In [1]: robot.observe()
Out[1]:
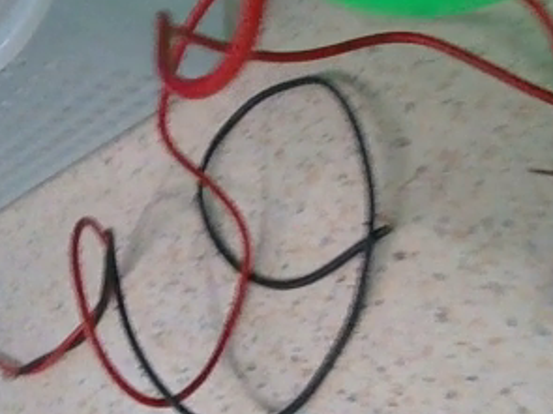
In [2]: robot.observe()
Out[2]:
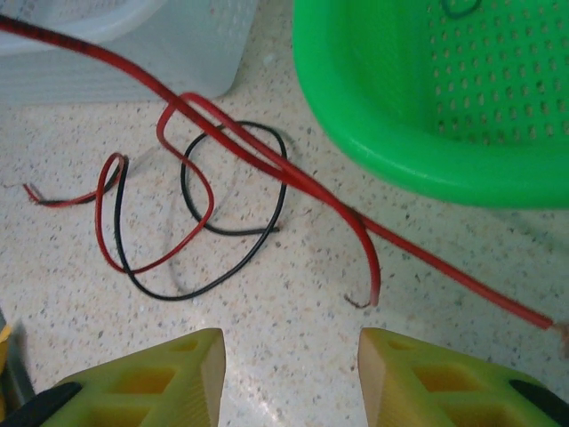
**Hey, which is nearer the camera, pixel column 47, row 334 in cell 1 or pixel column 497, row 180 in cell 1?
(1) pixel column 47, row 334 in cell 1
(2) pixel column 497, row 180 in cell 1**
(2) pixel column 497, row 180 in cell 1

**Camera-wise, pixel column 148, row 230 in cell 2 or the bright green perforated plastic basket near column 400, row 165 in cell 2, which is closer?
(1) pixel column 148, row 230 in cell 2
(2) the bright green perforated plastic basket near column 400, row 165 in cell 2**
(2) the bright green perforated plastic basket near column 400, row 165 in cell 2

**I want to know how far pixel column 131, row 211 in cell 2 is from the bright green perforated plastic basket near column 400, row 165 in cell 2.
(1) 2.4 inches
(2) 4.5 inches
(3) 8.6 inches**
(3) 8.6 inches

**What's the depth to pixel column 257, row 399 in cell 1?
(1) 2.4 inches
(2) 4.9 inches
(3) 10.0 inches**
(3) 10.0 inches

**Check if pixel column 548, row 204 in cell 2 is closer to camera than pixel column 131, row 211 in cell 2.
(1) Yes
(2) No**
(1) Yes

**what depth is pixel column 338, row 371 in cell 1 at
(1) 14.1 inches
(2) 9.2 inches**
(2) 9.2 inches

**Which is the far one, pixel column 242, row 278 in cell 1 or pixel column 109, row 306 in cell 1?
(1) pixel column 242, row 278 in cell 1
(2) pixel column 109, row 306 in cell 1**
(2) pixel column 109, row 306 in cell 1

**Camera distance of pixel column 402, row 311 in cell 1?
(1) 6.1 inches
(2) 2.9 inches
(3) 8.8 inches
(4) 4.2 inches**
(3) 8.8 inches

